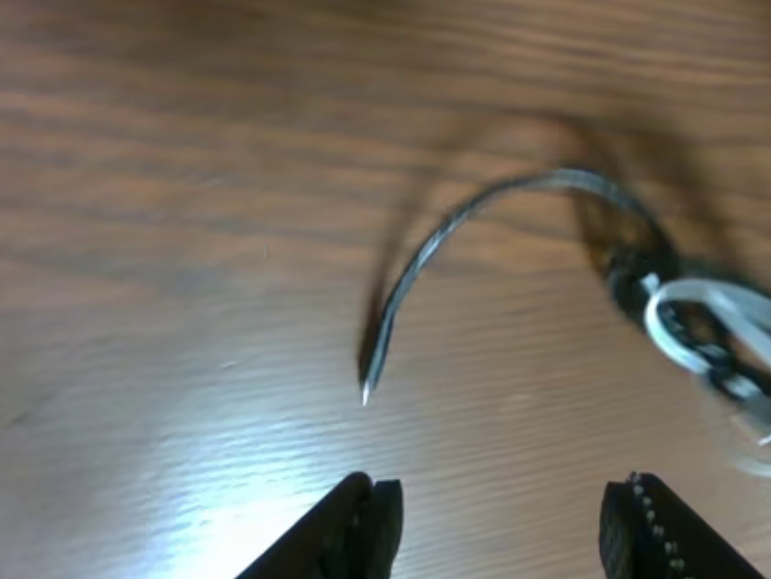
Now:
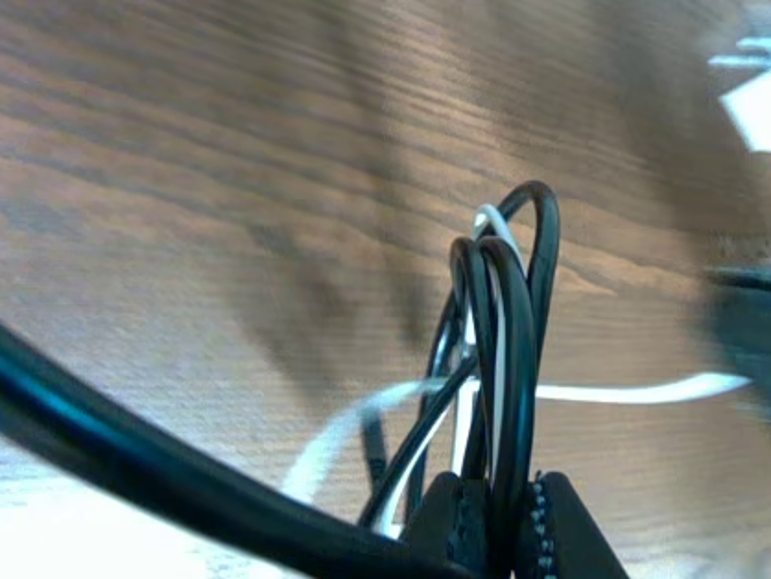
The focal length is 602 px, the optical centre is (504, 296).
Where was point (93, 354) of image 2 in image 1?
[265, 412]
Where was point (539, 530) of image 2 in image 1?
on the gripper
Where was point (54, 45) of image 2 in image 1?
[165, 80]
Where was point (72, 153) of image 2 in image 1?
[207, 204]
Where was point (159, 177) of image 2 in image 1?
[299, 213]
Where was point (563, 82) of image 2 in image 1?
out of view
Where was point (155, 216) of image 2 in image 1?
[302, 257]
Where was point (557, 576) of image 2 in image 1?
on the gripper
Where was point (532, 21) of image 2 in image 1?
out of view
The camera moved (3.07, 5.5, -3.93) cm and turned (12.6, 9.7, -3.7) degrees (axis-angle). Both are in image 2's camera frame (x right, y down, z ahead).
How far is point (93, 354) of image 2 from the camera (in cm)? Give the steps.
In image 1: (265, 412)
Lens distortion: small
With the camera's turn undone = (265, 412) rotated by (-12.6, -9.7, 3.7) degrees = (101, 554)
Disparity in y = 554 − 354 = 200 px
Pixels from centre = 554 − 296 = 258 px
Depth = (focal length × move down − pixels from centre × move ahead) ÷ disparity = (602 × 5.5 − 258 × (-3.93)) ÷ 200 = (3311 − (-1013.94)) ÷ 200 = 4324.94 ÷ 200 = 21.6 cm
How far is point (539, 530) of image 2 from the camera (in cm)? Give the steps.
In image 1: it moves with the camera, so can't triangulate
Depth by eye ≈ 7.9 cm
